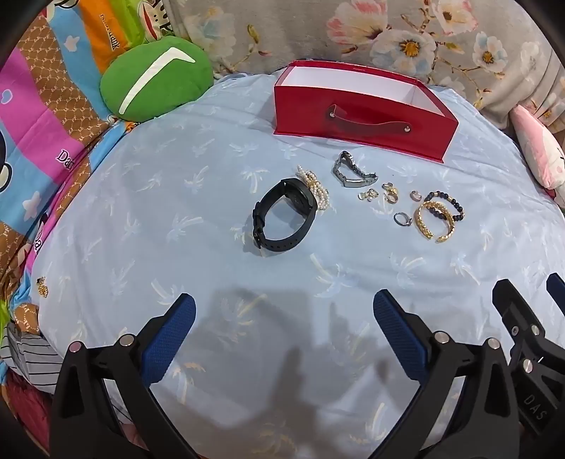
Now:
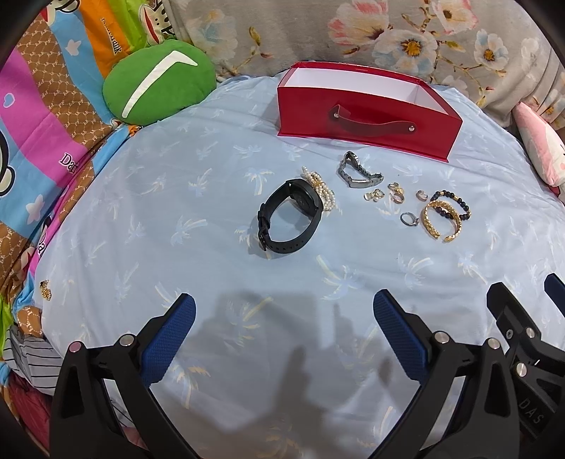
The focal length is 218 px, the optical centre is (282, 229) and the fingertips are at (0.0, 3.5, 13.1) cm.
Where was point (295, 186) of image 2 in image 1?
[290, 185]
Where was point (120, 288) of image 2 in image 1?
[116, 285]
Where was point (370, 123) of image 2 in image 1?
[366, 123]
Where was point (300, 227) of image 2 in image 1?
[294, 225]
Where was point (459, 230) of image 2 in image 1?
[453, 230]
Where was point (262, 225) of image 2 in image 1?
[257, 224]
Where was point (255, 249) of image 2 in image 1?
[250, 247]
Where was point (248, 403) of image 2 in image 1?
[244, 401]
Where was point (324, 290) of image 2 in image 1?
[317, 288]
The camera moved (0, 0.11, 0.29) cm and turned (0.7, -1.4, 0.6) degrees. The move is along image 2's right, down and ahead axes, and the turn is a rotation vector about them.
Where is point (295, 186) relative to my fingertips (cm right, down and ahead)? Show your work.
In image 1: (290, 185)
Lens distortion: small
With the camera's turn undone = (290, 185) rotated by (-0.7, 1.4, -0.6) degrees = (295, 188)
Shift in y = 188 - 186 = 2 px, too small to triangulate
Depth ≈ 22.5 cm
Right of the camera = (x - centre x) * depth / focal length = (295 - 282) * 22.5 / 218 = 1.3 cm
Down from the camera = (y - centre y) * depth / focal length = (186 - 229) * 22.5 / 218 = -4.4 cm
Offset = (right, down, depth) - fingertips = (1.3, -4.4, 22.5) - (0.0, 3.5, 13.1) = (1.3, -7.9, 9.4) cm
Between the fingers? no
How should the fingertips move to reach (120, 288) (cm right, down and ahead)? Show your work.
In image 1: (116, 285)
Lens distortion: too large to triangulate
Depth ≈ 20.3 cm
Right of the camera ≈ -19.7 cm
Down from the camera ≈ 7.2 cm
Offset = (right, down, depth) - fingertips = (-19.7, 7.2, 20.3) - (0.0, 3.5, 13.1) = (-19.7, 3.7, 7.2) cm
Between the fingers? no
